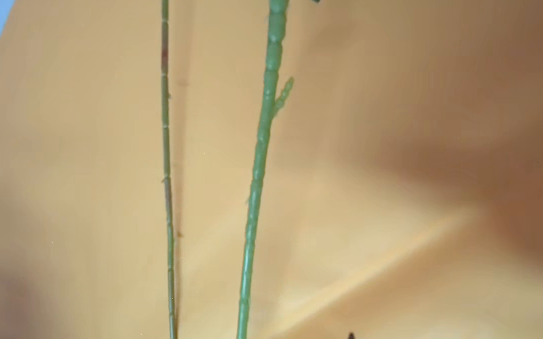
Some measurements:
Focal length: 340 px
- From this vantage point, how far off is point <144, 109>?
- 21.0 cm
- Give me the depth of point <508, 83>.
- 11.8 cm
- How far does the camera sit from point <514, 325>?
- 12.2 cm
- What distance is point <358, 301> from the camera at?
- 15.1 cm
- If you stretched a string from point <471, 105> straight to point <358, 301>, how long would it be?
- 9.1 cm
- Please tell me the depth of point <471, 105> as seen from the camera.
- 12.4 cm
- Let me know the depth of point <360, 111>.
- 14.5 cm
- What depth would a depth sensor at the camera report for point <181, 178>?
- 19.9 cm
